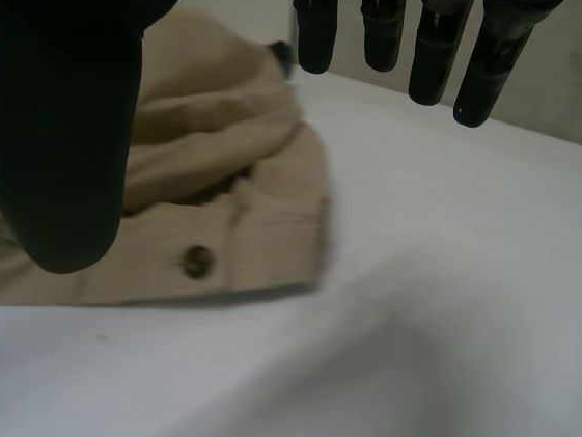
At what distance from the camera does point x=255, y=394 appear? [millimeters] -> roughly 191 millimeters
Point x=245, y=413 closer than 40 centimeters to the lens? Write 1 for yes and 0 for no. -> 1
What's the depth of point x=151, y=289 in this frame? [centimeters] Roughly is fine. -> roughly 25 centimeters
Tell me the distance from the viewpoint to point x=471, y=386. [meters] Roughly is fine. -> roughly 0.20 meters
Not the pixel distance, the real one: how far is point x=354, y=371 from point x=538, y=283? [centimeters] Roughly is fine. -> roughly 16 centimeters
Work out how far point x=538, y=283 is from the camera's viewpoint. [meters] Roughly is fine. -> roughly 0.28 meters
